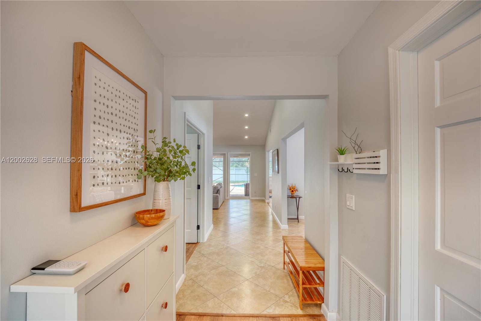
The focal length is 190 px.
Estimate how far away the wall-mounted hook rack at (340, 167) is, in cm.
154.5
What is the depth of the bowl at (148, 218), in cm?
127.5
